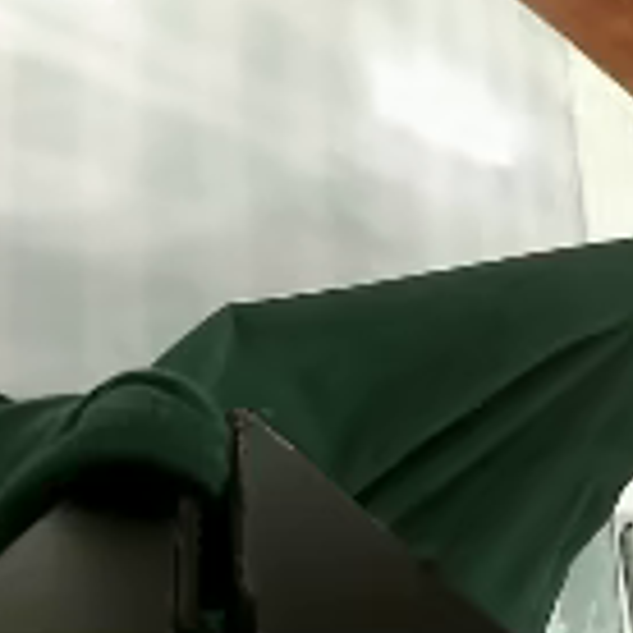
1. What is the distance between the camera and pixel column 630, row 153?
Looks like 42.6 in.
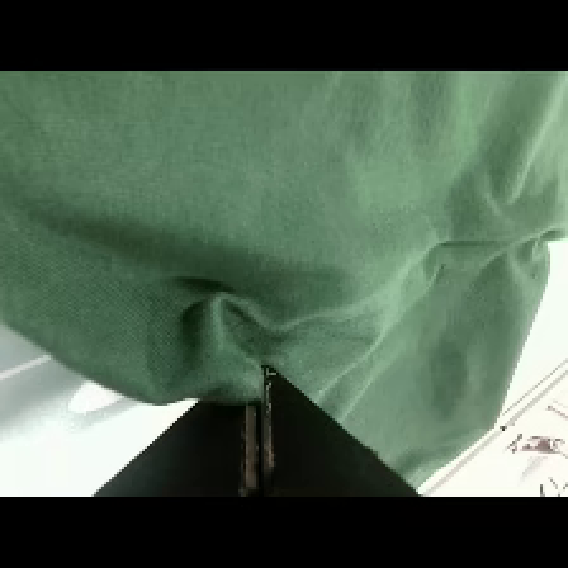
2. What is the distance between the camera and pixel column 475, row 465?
Looks like 15.3 in.
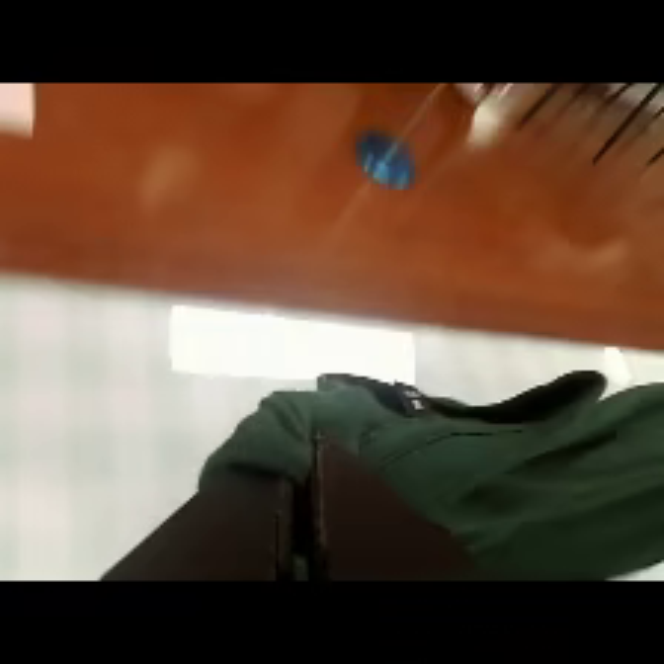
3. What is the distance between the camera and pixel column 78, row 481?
Looks like 23.3 in.
